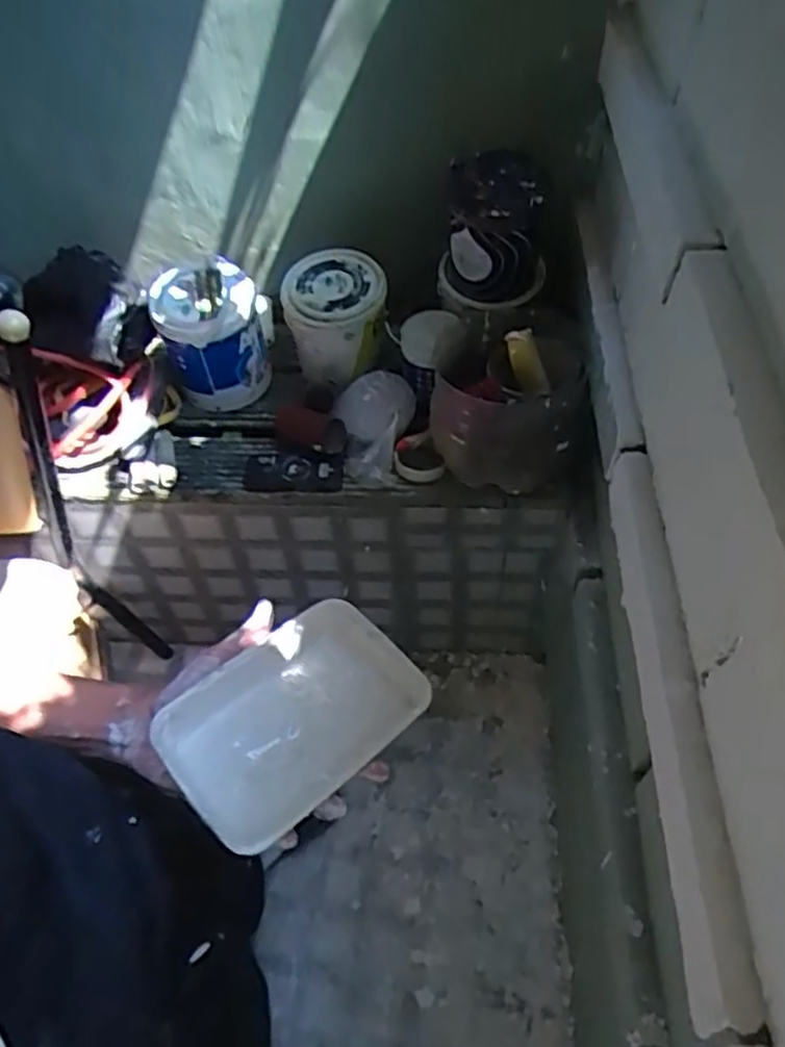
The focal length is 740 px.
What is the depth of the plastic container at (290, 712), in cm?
50.4
